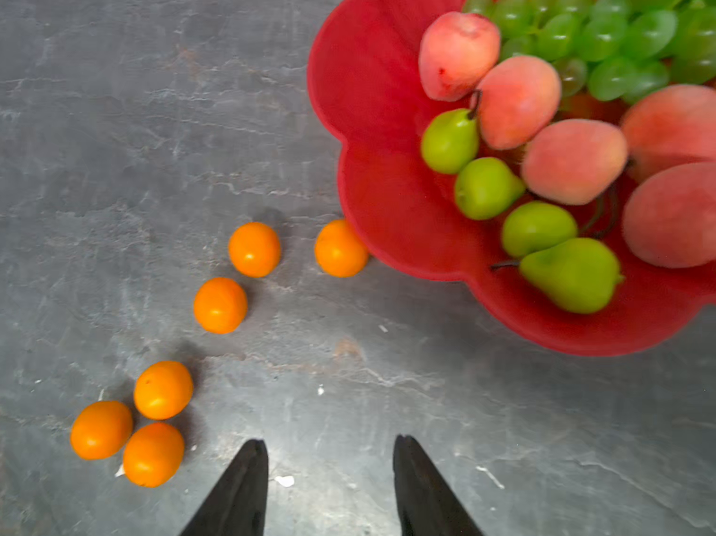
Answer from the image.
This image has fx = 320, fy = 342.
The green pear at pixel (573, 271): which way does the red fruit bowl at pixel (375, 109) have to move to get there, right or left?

right

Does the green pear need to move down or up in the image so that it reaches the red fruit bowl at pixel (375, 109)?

up

